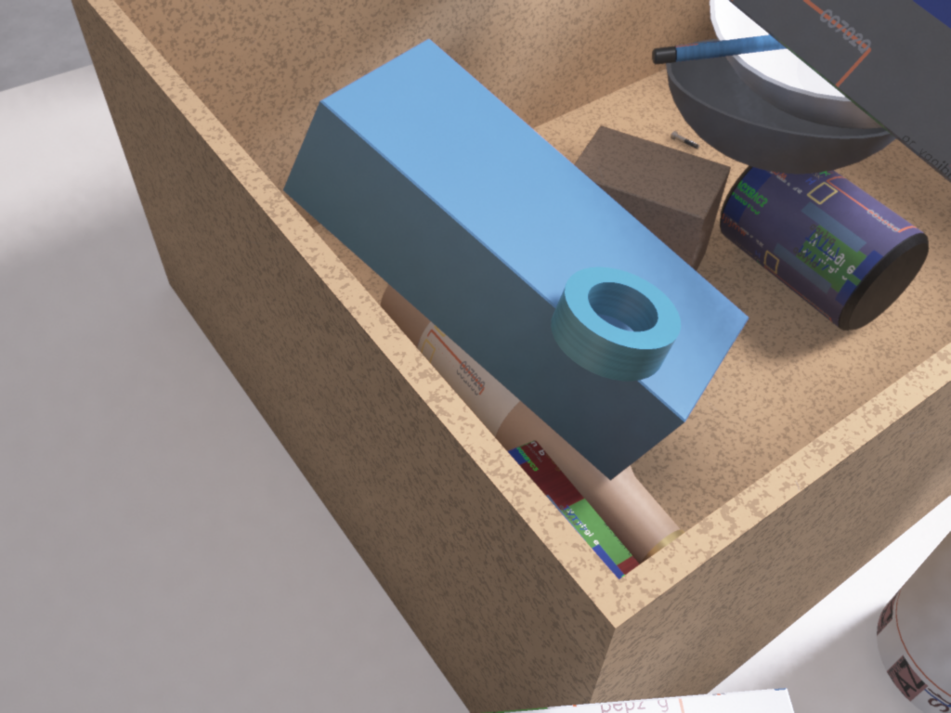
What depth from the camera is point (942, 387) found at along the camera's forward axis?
296 millimetres

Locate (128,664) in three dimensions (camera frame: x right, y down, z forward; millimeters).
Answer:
(-170, 151, 456)

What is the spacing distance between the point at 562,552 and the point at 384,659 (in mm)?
235

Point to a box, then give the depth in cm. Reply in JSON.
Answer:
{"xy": [501, 246], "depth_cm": 42.4}

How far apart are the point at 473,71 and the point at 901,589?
41.7cm

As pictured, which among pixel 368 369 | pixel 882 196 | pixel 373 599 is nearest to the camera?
pixel 368 369

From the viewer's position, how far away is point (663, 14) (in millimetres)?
723

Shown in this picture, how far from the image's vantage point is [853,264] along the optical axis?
1.795 ft

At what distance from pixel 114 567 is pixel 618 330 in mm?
294

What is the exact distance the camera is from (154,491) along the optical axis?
51.6cm

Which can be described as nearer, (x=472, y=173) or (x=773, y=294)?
(x=472, y=173)

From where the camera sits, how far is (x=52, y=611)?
0.472m

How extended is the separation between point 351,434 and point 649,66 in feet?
1.629

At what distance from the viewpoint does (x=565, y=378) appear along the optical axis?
44.0cm

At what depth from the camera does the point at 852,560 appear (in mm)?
449

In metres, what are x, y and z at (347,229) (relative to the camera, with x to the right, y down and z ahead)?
(-0.063, -0.063, 0.462)

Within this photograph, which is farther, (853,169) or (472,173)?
(853,169)

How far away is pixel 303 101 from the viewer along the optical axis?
1.866ft
